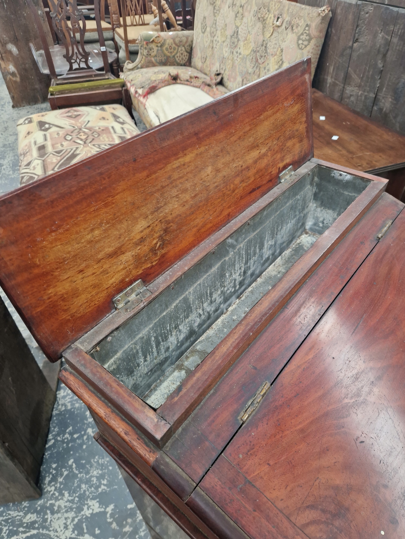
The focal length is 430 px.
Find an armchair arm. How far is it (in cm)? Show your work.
Pixel: (162, 49)
Edges: (125, 62), (192, 42)
Span in the image = √((192 - 125)² + (62 - 42)²) = 70 px
Actual span ≈ 35.9 cm
Depth = focal length × actual span / span in the image = 430 × 35.9 / 70 = 220.5 cm
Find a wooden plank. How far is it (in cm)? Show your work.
Pixel: (261, 313)
Edges: (166, 419), (379, 184)
Span in the image = √((379 - 166)² + (419 - 184)²) = 317 px
Actual span ≈ 55.4 cm
Depth = focal length × actual span / span in the image = 430 × 55.4 / 317 = 75.1 cm
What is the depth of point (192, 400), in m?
0.687
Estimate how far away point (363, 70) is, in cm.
148.1
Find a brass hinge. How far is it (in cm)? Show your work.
Pixel: (254, 402)
Edges: (241, 421), (268, 382)
Span in the image = √((268 - 241)² + (421 - 382)²) = 47 px
Actual span ≈ 7.6 cm
Depth = focal length × actual span / span in the image = 430 × 7.6 / 47 = 69.5 cm
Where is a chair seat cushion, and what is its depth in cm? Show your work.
Pixel: (68, 137)
Edges: (19, 155), (130, 116)
Span in the image = √((130 - 19)² + (155 - 116)²) = 118 px
Actual span ≈ 43.1 cm
Depth = focal length × actual span / span in the image = 430 × 43.1 / 118 = 157.1 cm
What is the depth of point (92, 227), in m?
0.749
